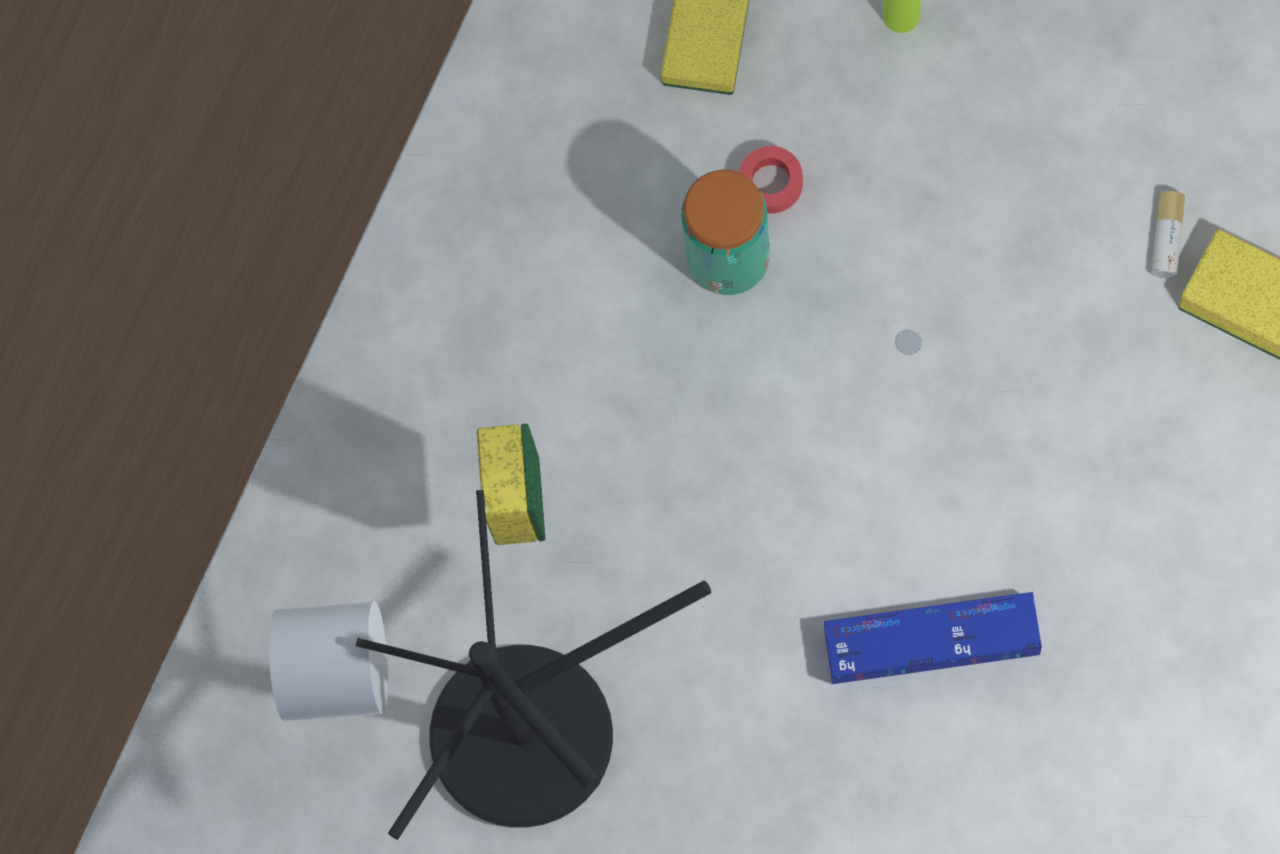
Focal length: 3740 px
> the jar at [726, 232] further than 1 m from cam
Yes.
> Which sits further from the lens, pixel [126, 229] or the coin at [908, 342]?
Pixel [126, 229].
> Determine the additional camera distance of pixel [165, 28] over pixel [606, 705]. Answer in metres.
Around 0.93 m.
> Estimate the camera's range to the box at [932, 638]. Answer in metres.
Around 3.01 m.
> What is the Euclidean distance between the box at [932, 638] and the jar at [726, 232]? Answer in metres.
Around 0.37 m.
> Guess how far pixel [569, 682] is from the lens. Answer in metres.
Around 3.04 m.
> Would you say pixel [74, 234] is behind pixel [746, 273], depth-wise, from the camera's view?
Yes.
